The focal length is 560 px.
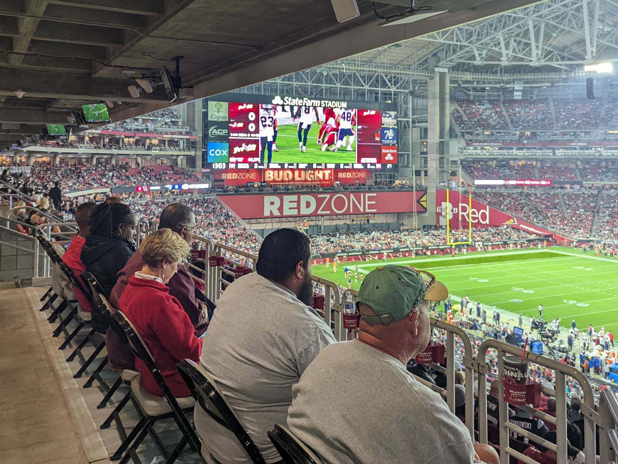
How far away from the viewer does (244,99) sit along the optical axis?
38.5 meters

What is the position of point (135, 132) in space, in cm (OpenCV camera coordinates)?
(-1482, -849, 4696)

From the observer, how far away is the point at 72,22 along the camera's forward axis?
223 inches

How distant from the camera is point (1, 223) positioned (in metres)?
9.31

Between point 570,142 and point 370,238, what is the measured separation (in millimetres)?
22739

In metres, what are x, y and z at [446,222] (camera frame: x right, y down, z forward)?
(10.85, -0.78, 44.58)

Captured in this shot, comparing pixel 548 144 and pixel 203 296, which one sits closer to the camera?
pixel 203 296

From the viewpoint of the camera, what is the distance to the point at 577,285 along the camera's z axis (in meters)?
27.7

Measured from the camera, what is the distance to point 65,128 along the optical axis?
53.4 ft

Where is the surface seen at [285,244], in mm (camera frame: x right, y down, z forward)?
(-89, 48, 2072)

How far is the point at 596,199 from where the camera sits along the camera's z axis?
4723cm

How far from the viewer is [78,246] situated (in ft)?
15.0

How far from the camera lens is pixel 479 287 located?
26662mm

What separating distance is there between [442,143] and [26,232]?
41819mm

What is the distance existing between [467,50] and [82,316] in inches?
1760

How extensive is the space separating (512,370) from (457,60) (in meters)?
49.0

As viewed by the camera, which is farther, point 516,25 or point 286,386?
point 516,25

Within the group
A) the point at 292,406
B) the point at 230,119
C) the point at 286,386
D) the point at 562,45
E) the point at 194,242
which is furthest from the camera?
the point at 562,45

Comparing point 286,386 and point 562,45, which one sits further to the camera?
point 562,45

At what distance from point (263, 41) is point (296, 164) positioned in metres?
34.5

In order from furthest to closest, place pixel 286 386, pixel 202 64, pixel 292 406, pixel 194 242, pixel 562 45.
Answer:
pixel 562 45, pixel 202 64, pixel 194 242, pixel 286 386, pixel 292 406

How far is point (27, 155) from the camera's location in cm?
4339

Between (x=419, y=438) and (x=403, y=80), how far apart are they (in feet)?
166
